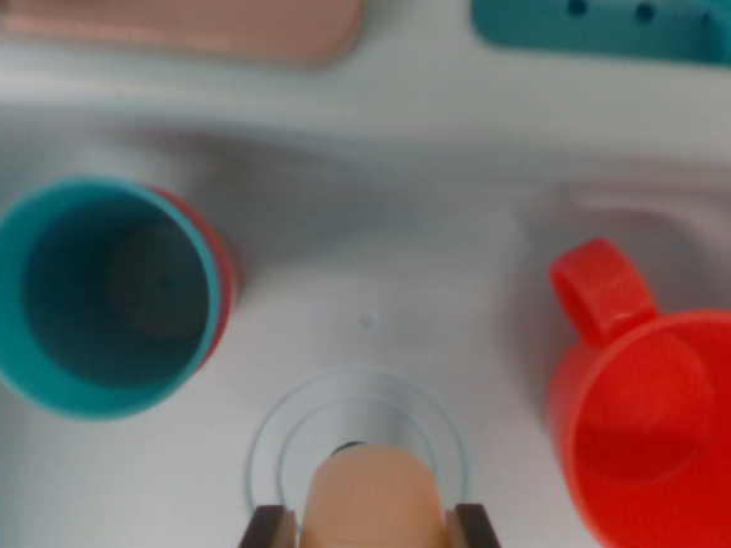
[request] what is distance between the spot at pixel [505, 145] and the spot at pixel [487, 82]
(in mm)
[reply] Around 13 mm
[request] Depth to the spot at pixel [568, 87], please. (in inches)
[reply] Around 5.4 in
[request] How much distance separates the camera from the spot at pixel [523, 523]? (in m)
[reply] Around 0.213 m
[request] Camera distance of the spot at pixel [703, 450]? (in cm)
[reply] Around 20.0 cm
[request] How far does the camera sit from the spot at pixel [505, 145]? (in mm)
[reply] Around 143 mm
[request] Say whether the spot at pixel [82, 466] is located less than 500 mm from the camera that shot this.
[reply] Yes
